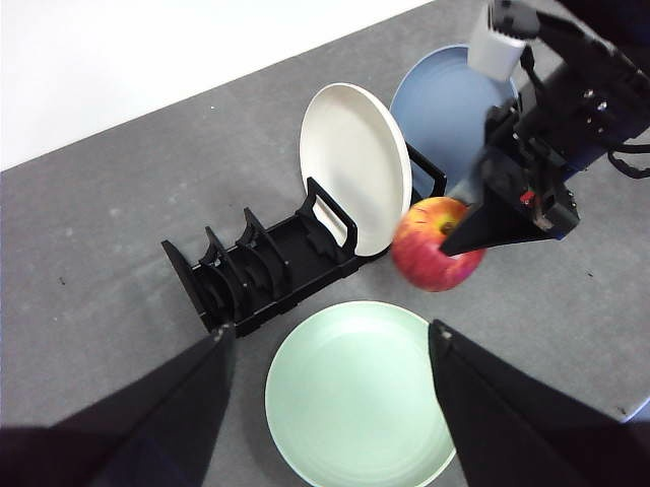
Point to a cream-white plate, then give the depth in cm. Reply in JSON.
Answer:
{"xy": [354, 167], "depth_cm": 55.4}

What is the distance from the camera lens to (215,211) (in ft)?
2.159

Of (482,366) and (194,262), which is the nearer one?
(482,366)

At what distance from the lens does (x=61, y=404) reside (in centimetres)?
49.6

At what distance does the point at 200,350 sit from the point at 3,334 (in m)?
0.578

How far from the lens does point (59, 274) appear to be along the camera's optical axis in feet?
1.982

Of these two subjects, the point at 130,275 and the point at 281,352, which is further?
the point at 130,275

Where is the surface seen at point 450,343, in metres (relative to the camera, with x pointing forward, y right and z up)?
(0.114, 0.029, -0.025)

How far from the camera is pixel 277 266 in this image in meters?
0.564

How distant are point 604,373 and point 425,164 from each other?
0.306m

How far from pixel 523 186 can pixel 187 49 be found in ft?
2.145

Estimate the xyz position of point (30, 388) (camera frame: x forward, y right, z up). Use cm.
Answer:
(50.9, -33.2, -15.9)

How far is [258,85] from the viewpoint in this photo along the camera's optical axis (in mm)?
844

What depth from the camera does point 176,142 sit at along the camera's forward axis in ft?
2.489

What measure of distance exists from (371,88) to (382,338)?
48.1 cm

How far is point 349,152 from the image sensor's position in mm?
554

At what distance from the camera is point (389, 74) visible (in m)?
0.833
